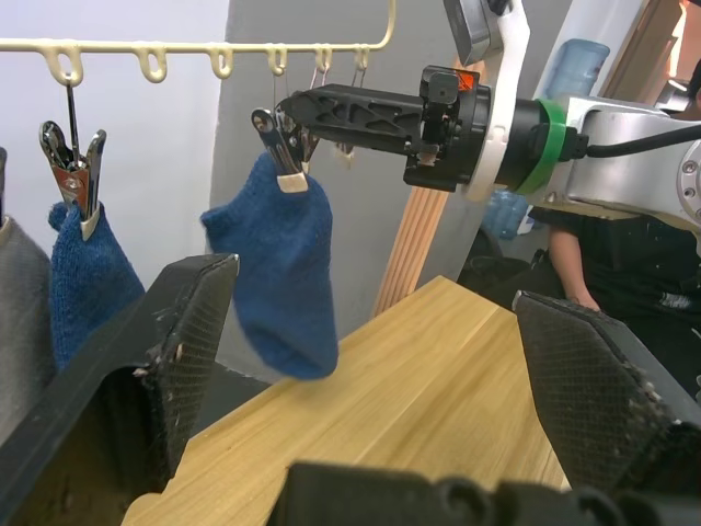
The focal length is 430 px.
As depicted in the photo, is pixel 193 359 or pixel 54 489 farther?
pixel 193 359

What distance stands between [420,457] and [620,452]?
33.5cm

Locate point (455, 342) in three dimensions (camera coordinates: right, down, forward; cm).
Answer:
(13.2, 9.5, 51.0)

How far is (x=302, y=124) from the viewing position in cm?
22.6

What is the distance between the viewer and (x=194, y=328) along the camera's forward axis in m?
0.07

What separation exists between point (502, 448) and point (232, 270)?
0.37m

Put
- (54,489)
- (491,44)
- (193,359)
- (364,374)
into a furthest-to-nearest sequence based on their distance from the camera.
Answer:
(364,374), (491,44), (193,359), (54,489)

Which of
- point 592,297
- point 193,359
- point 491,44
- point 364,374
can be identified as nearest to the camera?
point 193,359

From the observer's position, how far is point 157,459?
69mm

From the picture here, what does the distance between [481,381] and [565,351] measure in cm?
40.1

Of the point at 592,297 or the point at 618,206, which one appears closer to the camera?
the point at 618,206

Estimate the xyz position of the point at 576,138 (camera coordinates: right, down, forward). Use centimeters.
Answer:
(11.6, -6.2, 21.0)

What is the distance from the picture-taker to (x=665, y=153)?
20.4cm

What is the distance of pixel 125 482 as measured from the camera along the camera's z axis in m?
0.07

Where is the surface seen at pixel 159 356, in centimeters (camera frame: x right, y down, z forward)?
(-2.7, 1.4, 6.2)

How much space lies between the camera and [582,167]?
8.61 inches

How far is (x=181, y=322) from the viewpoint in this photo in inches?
2.69

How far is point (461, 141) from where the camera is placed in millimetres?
219

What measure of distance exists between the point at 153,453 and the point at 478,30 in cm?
22.0

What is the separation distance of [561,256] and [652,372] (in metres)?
1.03

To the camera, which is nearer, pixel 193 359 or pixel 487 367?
pixel 193 359

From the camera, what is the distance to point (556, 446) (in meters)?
0.09

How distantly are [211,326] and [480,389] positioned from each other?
418 mm
